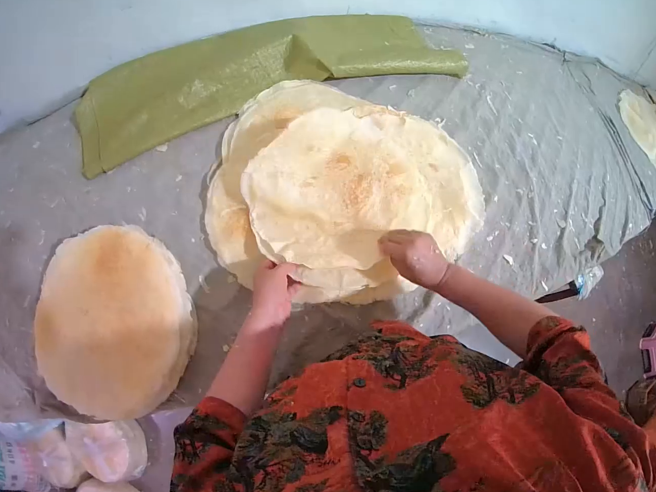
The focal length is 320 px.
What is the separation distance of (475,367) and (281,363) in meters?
0.356

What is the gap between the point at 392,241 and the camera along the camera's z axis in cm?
51.1

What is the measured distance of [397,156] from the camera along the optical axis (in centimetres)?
64.2

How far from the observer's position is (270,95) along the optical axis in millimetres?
677

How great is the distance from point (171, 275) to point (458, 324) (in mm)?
559

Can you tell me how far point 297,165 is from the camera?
599 mm

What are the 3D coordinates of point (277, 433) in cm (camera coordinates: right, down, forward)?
(-4.7, 17.8, 25.7)

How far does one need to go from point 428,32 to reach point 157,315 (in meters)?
1.115

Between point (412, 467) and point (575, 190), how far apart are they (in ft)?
3.108

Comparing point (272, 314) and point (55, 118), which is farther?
point (55, 118)

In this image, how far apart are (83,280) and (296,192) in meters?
0.445

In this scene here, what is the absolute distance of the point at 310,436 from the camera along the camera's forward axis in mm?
247

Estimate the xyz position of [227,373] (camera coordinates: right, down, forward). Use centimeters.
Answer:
(-13.3, 17.0, 37.8)

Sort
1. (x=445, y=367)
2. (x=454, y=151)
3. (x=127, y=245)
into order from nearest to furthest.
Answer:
(x=445, y=367)
(x=127, y=245)
(x=454, y=151)

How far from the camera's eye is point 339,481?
0.578ft

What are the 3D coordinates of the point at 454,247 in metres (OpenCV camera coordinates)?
(0.252, 0.002, 0.593)

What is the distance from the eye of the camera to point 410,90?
0.760 metres

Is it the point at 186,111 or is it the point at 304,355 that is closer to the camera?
the point at 304,355

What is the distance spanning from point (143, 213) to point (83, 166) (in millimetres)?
243

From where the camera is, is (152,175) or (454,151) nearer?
(152,175)

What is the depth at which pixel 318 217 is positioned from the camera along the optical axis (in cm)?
58.8

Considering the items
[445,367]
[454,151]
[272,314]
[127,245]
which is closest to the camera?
[445,367]

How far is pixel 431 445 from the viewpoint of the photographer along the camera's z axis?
0.602ft
